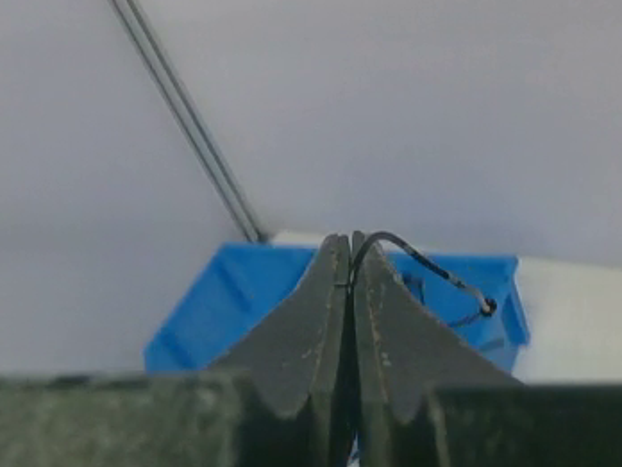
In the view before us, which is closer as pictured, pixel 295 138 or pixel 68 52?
pixel 68 52

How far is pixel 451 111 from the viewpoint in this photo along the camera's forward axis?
84.7 centimetres

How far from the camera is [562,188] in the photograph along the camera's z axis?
839 millimetres

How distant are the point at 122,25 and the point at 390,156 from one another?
44.2 cm

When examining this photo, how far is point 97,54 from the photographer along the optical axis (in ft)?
3.269

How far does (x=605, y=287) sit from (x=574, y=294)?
38 mm

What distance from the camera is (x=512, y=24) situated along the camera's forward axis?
2.348 feet

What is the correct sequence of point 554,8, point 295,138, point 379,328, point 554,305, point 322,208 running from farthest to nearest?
point 322,208 → point 295,138 → point 554,305 → point 554,8 → point 379,328

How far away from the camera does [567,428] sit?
3.2cm

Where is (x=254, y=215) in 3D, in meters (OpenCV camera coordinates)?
(-0.098, -0.033, 1.246)

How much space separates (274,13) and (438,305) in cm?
43.3

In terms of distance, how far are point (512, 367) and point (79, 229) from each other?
61.4 centimetres

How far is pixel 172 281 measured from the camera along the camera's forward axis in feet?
3.776

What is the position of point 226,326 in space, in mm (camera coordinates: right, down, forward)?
(-124, 136, 1061)

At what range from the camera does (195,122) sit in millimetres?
1129

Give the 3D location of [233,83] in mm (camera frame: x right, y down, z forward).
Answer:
(-114, -223, 1027)

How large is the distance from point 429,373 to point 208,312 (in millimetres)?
970

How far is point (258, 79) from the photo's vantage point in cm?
99.2

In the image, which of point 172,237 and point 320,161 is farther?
point 172,237

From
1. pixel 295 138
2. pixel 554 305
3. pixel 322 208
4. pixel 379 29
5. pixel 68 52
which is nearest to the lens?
pixel 379 29

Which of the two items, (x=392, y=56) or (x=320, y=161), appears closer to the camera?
(x=392, y=56)

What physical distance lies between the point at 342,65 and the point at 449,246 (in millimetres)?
318

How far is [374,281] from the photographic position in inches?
4.47
